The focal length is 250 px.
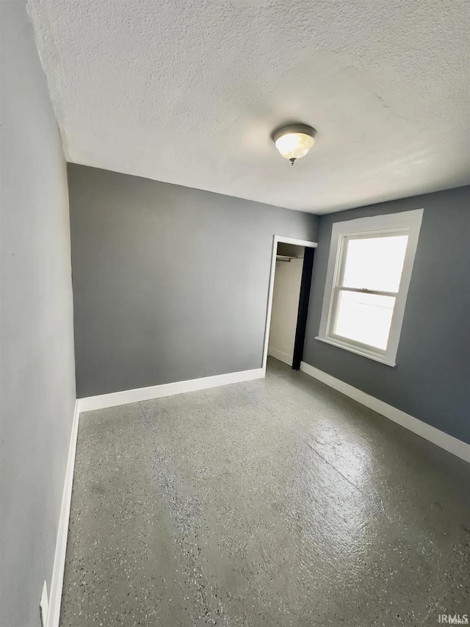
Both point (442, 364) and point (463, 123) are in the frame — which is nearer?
point (463, 123)

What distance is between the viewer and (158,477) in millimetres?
1794

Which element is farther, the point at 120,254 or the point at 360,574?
the point at 120,254

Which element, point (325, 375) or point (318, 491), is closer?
point (318, 491)

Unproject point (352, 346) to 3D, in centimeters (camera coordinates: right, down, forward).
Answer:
(155, 43, 322)

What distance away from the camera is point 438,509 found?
1.68 metres

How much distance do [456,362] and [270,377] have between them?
2131mm

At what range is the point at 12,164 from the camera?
27.9 inches

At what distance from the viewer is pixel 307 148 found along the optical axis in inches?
60.2

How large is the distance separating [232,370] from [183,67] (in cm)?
296

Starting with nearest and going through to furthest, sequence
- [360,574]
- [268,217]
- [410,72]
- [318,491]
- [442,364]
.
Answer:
1. [410,72]
2. [360,574]
3. [318,491]
4. [442,364]
5. [268,217]

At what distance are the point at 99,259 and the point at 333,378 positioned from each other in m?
3.23

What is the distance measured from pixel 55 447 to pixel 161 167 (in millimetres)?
2211

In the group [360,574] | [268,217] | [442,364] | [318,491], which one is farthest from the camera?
[268,217]

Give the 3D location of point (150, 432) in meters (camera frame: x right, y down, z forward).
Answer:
(-0.79, 1.10, 2.27)

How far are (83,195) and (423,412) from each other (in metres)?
3.90

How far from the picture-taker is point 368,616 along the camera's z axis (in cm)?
112

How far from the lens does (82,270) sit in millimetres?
2324

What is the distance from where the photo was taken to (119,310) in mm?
2537

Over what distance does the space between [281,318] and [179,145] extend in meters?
3.16

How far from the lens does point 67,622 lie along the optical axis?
1031 mm

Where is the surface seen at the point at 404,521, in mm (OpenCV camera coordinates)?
(1095, 1344, 1587)

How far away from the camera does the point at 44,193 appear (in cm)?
116
